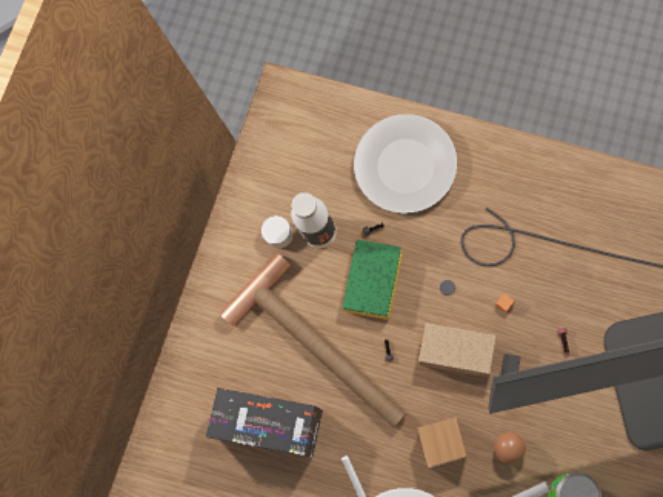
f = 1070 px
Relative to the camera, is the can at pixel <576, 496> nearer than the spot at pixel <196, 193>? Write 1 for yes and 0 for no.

1

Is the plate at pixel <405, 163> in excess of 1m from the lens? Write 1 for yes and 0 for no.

1

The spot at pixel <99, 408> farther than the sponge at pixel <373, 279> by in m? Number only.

0.38

